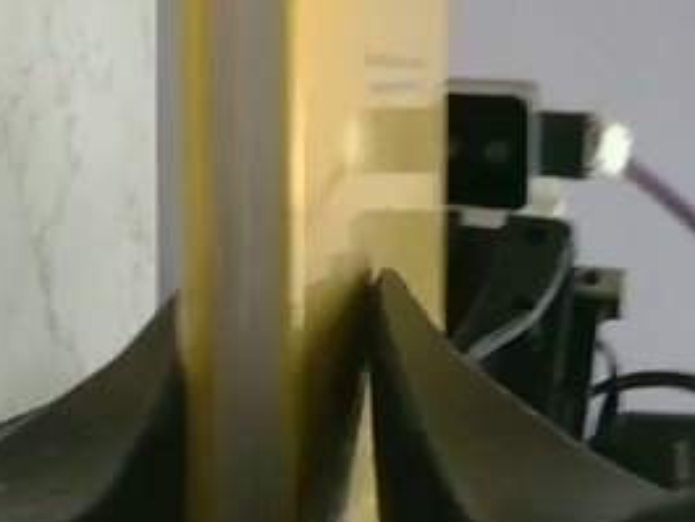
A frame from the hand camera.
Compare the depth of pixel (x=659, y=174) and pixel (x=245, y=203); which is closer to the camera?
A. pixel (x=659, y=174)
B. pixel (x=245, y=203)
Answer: B.
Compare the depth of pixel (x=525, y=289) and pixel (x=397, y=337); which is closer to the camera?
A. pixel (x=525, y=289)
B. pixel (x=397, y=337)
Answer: B.
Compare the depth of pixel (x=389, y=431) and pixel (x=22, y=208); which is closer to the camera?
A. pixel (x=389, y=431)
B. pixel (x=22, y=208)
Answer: A.
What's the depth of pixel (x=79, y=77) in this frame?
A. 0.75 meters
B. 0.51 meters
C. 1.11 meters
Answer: A.
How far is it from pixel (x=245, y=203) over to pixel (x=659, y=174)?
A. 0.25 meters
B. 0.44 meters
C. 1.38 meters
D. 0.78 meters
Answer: D.
